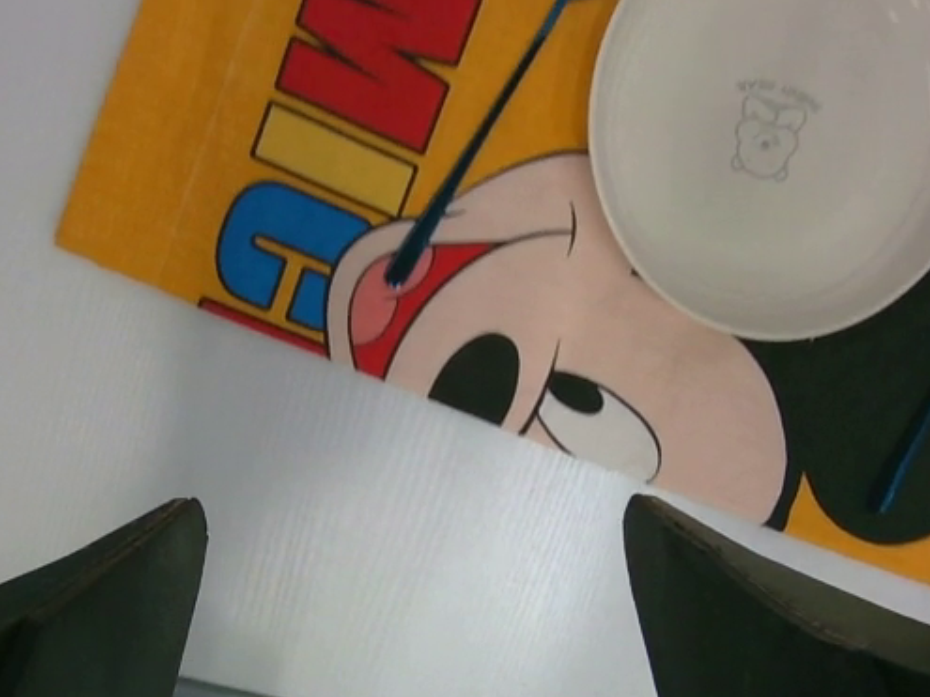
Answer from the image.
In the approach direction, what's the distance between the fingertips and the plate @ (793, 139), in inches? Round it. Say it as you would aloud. Ten inches
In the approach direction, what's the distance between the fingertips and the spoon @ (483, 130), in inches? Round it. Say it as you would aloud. Ten inches
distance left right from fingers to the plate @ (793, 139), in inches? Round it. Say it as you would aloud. Right seven inches
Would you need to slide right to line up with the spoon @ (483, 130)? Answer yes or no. Yes
